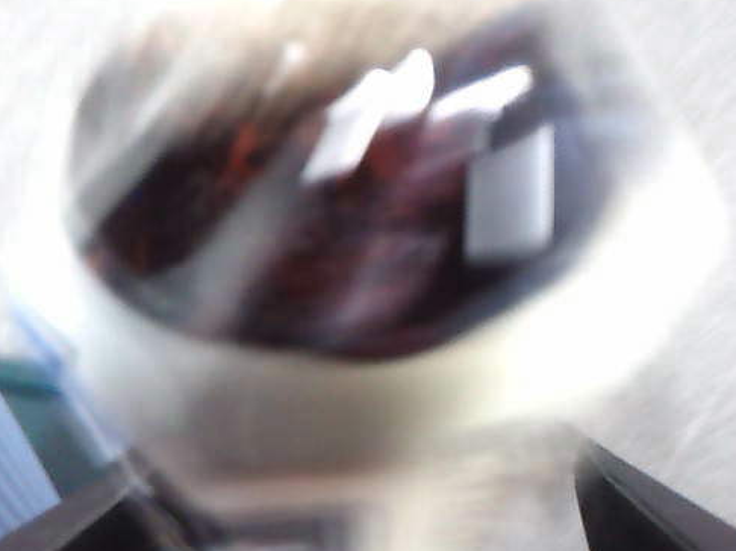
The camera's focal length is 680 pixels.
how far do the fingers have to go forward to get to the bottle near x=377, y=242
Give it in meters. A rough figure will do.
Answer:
0.17
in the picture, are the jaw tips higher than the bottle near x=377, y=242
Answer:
no
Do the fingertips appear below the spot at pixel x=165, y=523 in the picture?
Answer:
no
